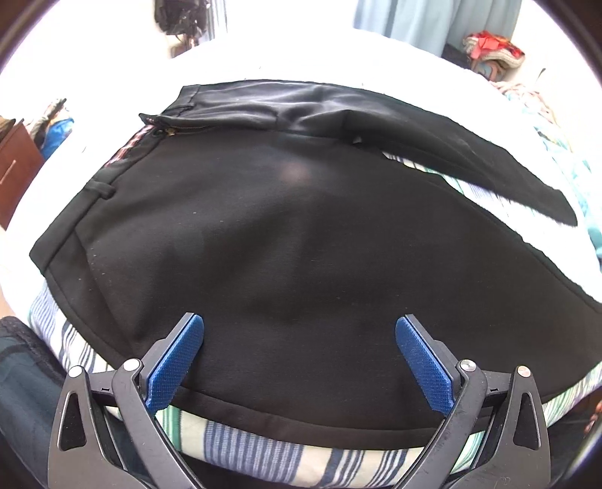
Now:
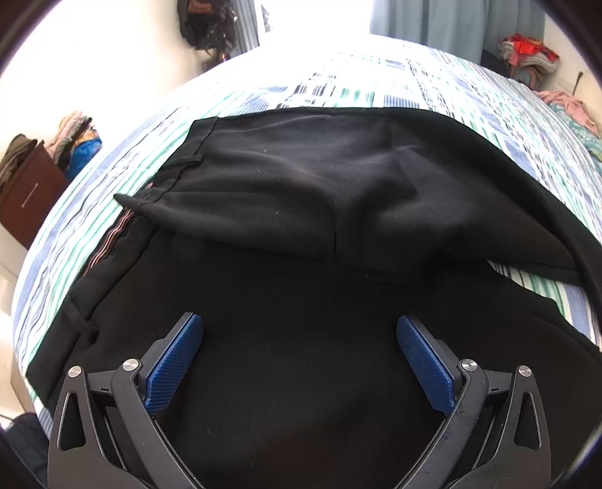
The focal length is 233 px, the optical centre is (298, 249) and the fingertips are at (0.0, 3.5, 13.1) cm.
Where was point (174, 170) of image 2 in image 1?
[175, 111]
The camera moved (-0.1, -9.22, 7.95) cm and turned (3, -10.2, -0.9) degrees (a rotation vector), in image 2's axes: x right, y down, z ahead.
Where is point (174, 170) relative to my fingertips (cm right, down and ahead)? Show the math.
In image 1: (175, 111)
Lens distortion: too large to triangulate
Depth ≈ 16.7 cm
Right of the camera ≈ -10.4 cm
Down from the camera ≈ -6.6 cm
From the fingertips = (right, down, depth) - fingertips = (-10.4, -6.6, 16.7) - (0.0, 3.5, 13.1) = (-10.4, -10.1, 3.6) cm
If I closed now, would that point be between the fingertips? no
